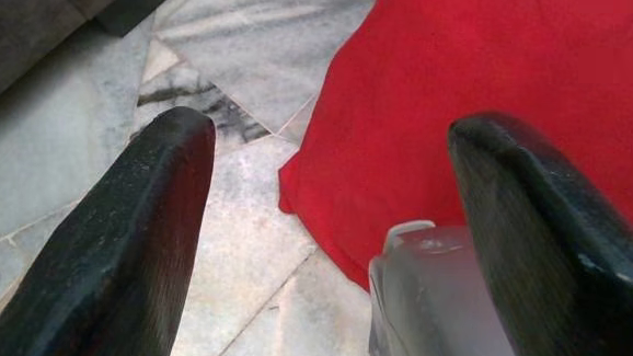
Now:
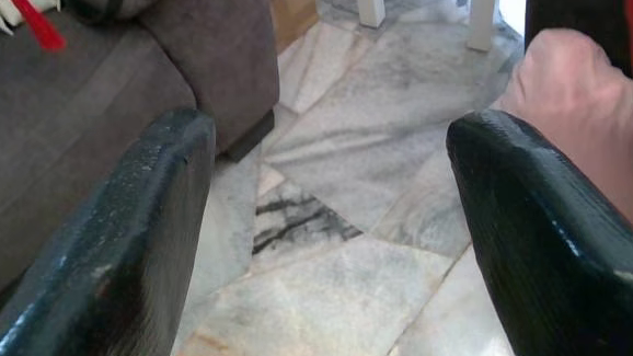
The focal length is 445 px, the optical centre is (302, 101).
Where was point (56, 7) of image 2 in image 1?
out of view
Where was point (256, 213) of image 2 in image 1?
[138, 103]
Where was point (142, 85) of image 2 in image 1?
out of view
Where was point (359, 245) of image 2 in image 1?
[263, 149]
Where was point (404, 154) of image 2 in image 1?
[336, 33]
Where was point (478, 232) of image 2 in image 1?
on the gripper
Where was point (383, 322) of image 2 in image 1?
[280, 248]
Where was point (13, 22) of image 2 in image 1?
out of view
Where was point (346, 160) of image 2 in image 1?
[261, 38]
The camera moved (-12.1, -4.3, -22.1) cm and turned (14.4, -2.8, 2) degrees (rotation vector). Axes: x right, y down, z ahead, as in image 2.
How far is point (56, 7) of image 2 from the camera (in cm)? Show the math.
Same point in image 1: out of view, so can't triangulate
Depth ≈ 68.0 cm
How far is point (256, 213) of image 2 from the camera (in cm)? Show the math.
Same point in image 1: (138, 103)
Lens distortion: small
With the camera's turn undone = (138, 103) rotated by (-14.4, 2.8, -2) degrees = (159, 222)
Disparity in x = 159 - 256 = -97 px
Pixels from centre = 159 - 302 = -143 px
Depth = (focal length * move right - pixels from centre * move ahead) / disparity = (445 * (-12.1) - (-143) * (-22.1)) / (-97) = (-5384.5 - 3160.3) / (-97) = -8544.8 / (-97) = 88.1 cm
